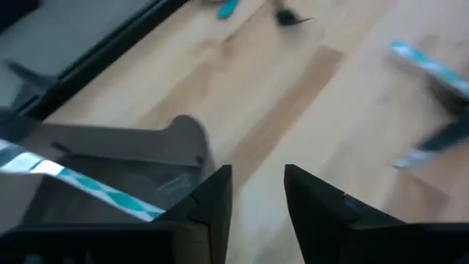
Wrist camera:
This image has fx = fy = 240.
Along the gripper's pointing direction, the teal-and-white handle at (401, 48) lies ahead of the fingertips by 14.8 centimetres.
The lateral move that lines the hand up with the teal-and-white handle at (401, 48) is 15.0 centimetres to the right.
Relative to where the jaws point in the wrist view, the teal-and-white handle at (401, 48) is 5.6 centimetres up.
